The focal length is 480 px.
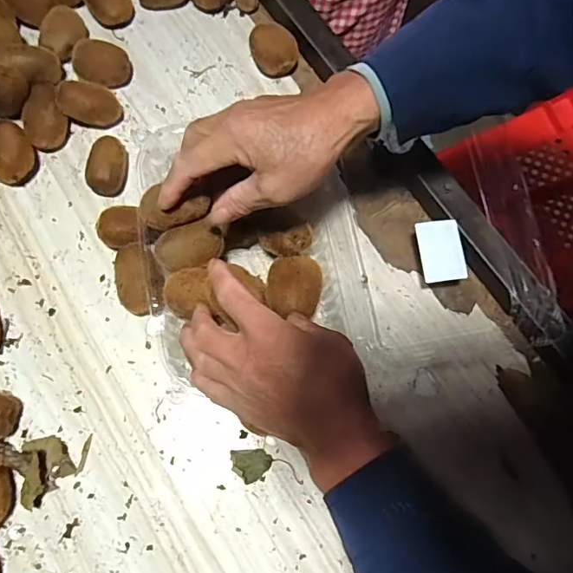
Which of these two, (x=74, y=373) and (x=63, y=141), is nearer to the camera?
(x=74, y=373)

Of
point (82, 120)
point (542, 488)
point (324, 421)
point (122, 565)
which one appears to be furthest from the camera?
point (82, 120)

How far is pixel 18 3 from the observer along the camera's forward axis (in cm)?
54.2

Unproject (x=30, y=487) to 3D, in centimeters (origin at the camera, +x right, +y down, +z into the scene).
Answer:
(-21.8, 17.2, 39.4)

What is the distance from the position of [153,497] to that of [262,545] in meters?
0.105

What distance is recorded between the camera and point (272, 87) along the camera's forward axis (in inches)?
22.28

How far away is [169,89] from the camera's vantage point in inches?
21.97

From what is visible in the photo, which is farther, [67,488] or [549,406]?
[549,406]

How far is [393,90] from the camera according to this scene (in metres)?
0.342

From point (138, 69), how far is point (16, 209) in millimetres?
211

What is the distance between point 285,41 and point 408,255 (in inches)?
10.76

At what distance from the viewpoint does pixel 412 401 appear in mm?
459

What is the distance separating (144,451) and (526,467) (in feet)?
1.161

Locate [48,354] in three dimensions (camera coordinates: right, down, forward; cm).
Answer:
(-23.1, 6.7, 45.4)

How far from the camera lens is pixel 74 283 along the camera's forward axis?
47.8cm

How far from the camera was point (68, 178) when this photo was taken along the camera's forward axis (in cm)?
51.4

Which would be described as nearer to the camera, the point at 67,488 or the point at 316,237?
the point at 67,488

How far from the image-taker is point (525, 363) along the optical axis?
484 mm

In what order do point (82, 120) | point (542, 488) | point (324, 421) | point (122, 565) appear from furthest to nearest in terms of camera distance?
point (82, 120) → point (542, 488) → point (122, 565) → point (324, 421)

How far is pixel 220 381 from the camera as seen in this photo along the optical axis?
0.355 m

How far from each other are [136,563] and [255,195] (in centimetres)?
32.9

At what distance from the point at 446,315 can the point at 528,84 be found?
221 mm

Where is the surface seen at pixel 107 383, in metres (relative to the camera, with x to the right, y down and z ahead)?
(-0.171, 0.093, 0.450)
